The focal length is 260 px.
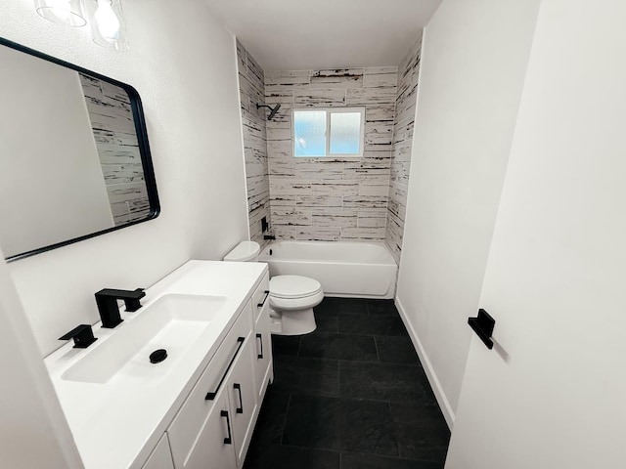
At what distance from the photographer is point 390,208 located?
10.1ft

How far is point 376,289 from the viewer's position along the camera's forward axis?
9.08 feet

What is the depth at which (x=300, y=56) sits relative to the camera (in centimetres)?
257

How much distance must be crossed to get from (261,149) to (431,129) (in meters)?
1.86

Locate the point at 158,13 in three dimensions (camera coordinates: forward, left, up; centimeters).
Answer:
(127, 76, 109)

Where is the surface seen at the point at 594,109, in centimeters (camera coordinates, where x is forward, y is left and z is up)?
(49, -53, 24)

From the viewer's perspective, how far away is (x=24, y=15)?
2.41ft

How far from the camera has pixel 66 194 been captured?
2.83 ft

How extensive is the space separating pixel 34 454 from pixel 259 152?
9.48 feet

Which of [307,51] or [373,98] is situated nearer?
[307,51]

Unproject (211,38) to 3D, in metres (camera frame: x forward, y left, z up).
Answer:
(1.80, 0.71, 1.37)

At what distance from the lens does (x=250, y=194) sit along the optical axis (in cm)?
261

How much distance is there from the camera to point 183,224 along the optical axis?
1.50 m

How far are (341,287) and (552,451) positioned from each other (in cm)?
225

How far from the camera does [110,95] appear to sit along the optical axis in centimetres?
101

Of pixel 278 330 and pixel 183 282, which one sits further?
pixel 278 330

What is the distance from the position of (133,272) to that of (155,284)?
0.48ft

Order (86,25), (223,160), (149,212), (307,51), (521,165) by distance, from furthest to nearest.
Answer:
(307,51) > (223,160) > (149,212) > (86,25) > (521,165)

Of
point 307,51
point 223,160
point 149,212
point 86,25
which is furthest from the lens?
point 307,51

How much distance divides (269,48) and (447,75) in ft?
5.42

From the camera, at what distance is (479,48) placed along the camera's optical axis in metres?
1.23

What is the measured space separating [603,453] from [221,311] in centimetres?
108

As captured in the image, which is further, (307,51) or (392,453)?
(307,51)
